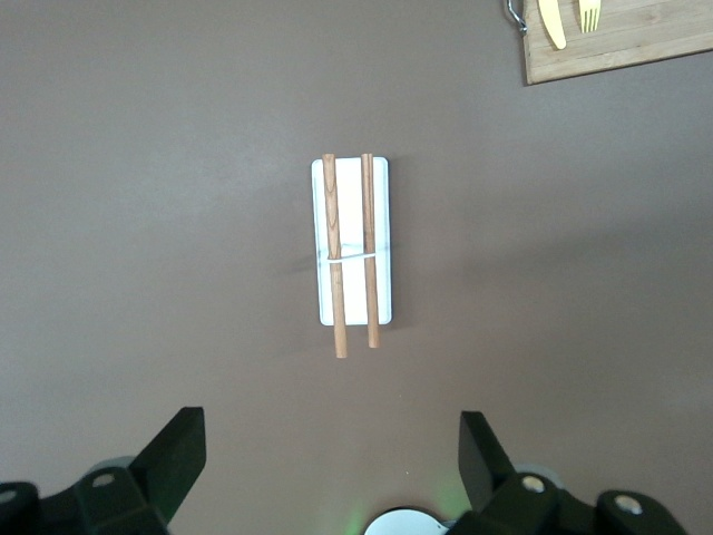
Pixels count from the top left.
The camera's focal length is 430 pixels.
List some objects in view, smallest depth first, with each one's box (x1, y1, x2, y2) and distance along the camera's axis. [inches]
wooden stick: [361, 154, 380, 348]; 19.8 in
wooden tray: [524, 0, 713, 84]; 21.6 in
white rectangular tray: [312, 157, 392, 325]; 23.4 in

